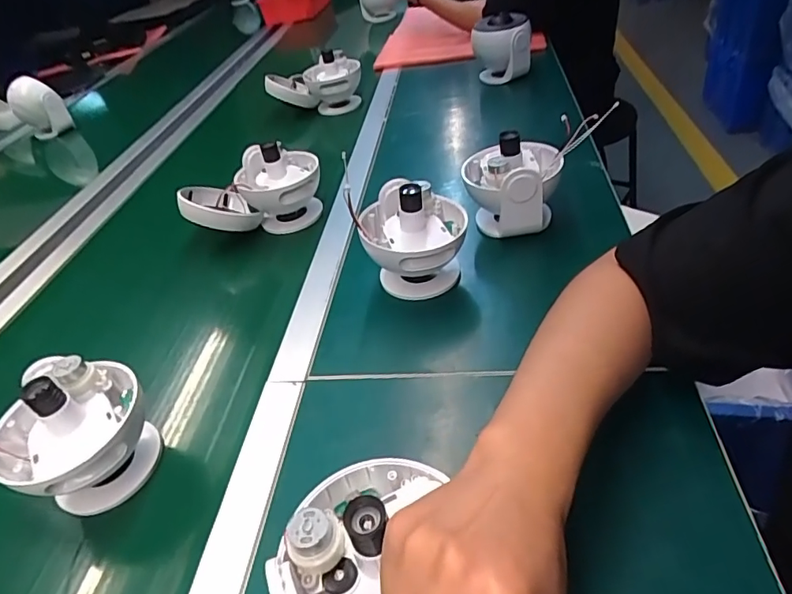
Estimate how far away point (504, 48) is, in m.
1.01
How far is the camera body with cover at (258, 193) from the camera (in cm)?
73.2
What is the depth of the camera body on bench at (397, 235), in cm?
57.0
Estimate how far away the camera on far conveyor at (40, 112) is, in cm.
119.9
